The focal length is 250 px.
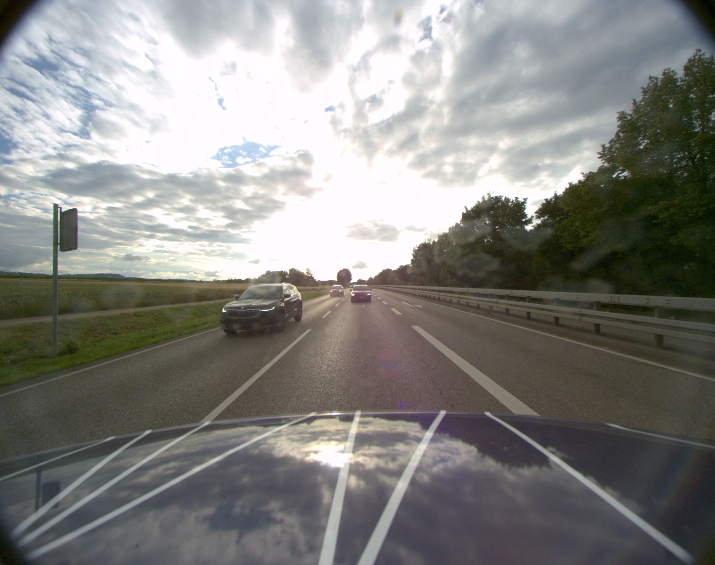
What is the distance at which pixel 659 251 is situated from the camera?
15.1 metres

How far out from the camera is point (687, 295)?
581 inches

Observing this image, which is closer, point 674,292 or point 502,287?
point 674,292

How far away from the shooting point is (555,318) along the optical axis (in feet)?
24.0

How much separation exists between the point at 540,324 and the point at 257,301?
1061cm

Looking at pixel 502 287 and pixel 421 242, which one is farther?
pixel 421 242

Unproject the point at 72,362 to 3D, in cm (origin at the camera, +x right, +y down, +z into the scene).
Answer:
(-675, 182, 592)

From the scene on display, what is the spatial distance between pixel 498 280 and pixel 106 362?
3611 centimetres

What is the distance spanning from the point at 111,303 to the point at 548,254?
3290 centimetres

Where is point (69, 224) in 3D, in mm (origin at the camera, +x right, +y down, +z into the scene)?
(-7094, -1474, 6148)

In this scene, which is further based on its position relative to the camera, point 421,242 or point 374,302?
point 421,242

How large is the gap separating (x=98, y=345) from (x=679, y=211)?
81.4 ft

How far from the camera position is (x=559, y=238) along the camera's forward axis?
2063cm

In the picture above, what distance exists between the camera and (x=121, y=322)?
35.1 ft

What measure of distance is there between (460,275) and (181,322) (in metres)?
46.9

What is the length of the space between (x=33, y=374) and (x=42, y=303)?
36.0ft

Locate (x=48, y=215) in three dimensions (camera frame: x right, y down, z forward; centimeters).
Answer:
(-751, -168, 607)

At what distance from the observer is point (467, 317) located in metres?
11.5

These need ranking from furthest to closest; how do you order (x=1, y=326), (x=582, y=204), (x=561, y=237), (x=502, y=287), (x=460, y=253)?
(x=460, y=253), (x=502, y=287), (x=561, y=237), (x=582, y=204), (x=1, y=326)

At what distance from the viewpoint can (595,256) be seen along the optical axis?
1851 centimetres

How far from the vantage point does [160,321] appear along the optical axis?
39.4ft

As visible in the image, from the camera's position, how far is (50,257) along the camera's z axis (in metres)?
6.16

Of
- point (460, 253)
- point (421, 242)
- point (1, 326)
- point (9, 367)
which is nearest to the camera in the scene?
point (9, 367)
